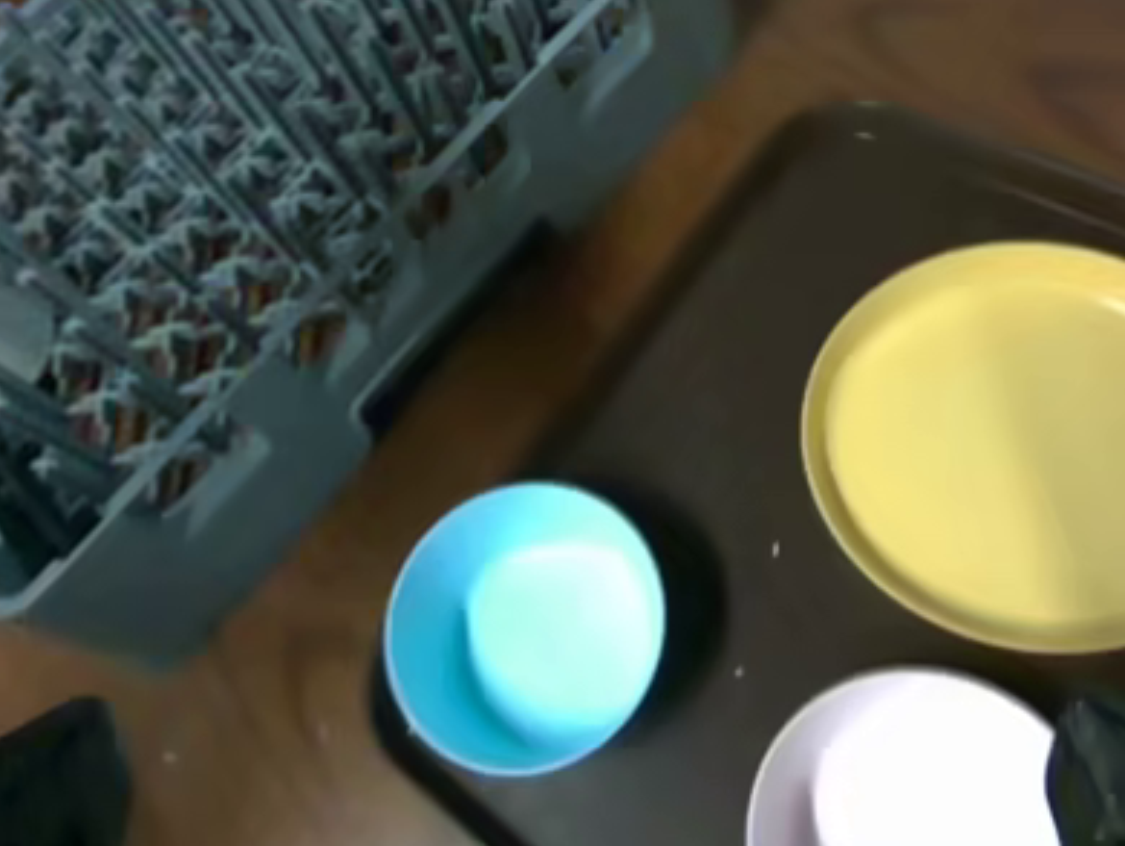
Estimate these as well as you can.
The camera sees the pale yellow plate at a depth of 40 cm.
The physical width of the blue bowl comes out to 12 cm.
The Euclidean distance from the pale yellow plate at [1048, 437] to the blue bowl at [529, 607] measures 24 cm.
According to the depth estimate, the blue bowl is 43 cm from the camera.
